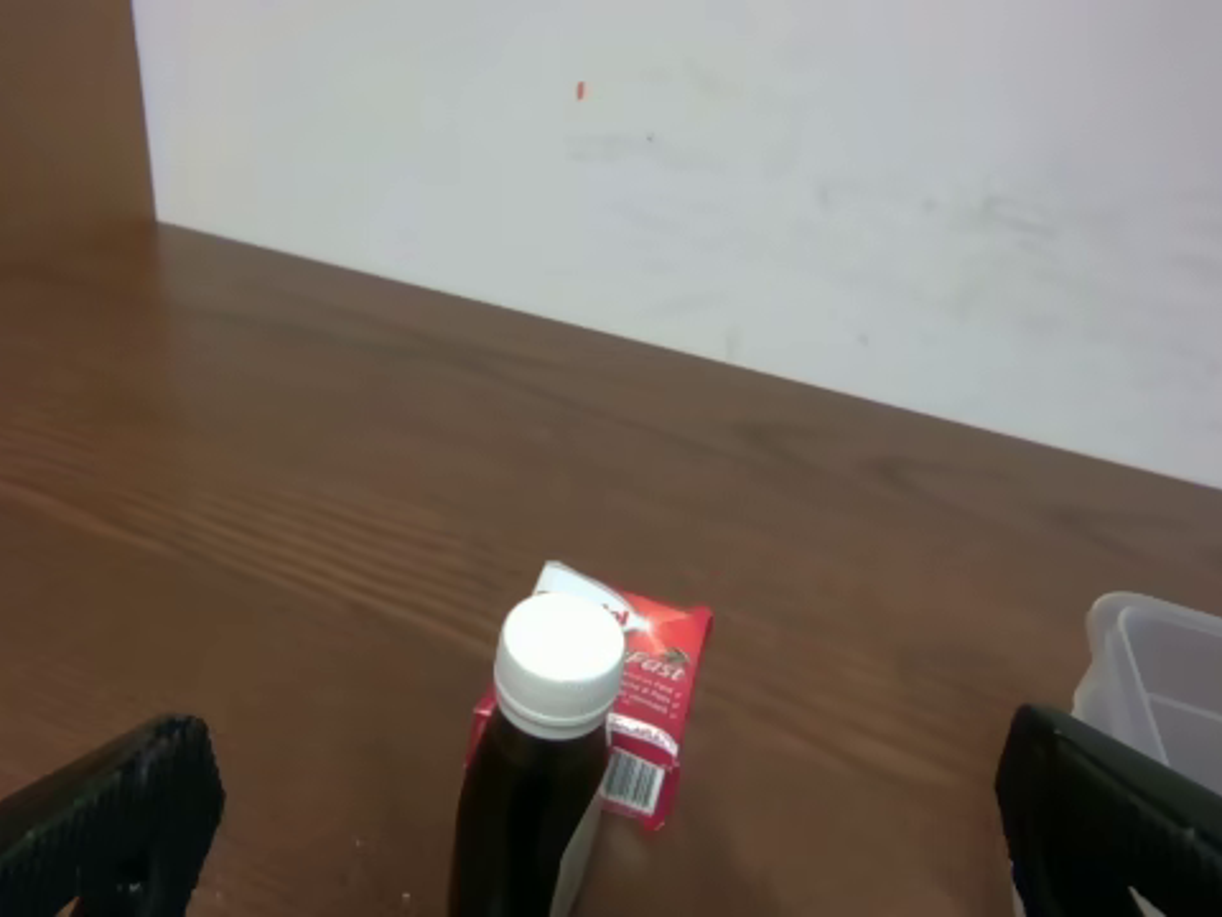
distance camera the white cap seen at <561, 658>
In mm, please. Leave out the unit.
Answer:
188
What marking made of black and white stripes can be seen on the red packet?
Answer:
There is a barcode near the bottom edge of the red packet.
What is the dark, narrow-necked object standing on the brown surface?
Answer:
A bottle
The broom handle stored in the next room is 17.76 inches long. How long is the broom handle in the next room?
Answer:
17.76 inches
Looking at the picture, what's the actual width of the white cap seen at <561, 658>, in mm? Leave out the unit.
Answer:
28
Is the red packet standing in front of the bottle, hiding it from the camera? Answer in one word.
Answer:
No
